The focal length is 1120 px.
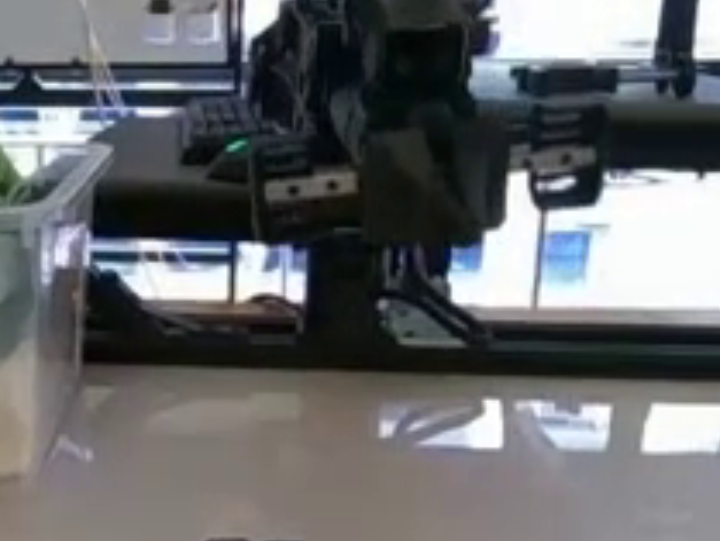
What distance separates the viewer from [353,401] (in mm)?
695

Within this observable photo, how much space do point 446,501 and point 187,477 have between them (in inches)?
5.16

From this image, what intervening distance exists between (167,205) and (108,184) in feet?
0.221

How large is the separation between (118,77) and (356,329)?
2.688 metres

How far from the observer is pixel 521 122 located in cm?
60.2

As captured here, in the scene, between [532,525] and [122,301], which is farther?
[122,301]

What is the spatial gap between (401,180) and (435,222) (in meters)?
0.028

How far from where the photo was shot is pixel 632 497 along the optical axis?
581mm

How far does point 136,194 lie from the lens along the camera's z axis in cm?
109.0

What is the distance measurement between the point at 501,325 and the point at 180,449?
29.4 cm

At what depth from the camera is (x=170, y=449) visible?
0.603 meters

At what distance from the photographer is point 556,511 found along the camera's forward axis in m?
0.556

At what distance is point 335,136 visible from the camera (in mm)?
626

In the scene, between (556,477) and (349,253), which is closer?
(556,477)

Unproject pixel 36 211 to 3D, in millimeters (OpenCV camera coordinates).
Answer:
(-146, -27, 491)

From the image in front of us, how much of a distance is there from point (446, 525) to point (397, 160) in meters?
0.176

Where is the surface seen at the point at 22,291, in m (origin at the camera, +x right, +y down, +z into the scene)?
(-0.159, 0.009, 0.510)

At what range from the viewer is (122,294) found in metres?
0.764

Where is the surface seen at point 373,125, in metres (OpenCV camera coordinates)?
(0.004, -0.071, 0.577)

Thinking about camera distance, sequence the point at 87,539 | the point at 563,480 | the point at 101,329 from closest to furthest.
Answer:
1. the point at 87,539
2. the point at 563,480
3. the point at 101,329

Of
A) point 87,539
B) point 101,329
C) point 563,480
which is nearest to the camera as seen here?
point 87,539

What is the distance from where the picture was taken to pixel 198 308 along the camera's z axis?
0.852m

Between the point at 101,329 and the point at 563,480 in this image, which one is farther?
the point at 101,329
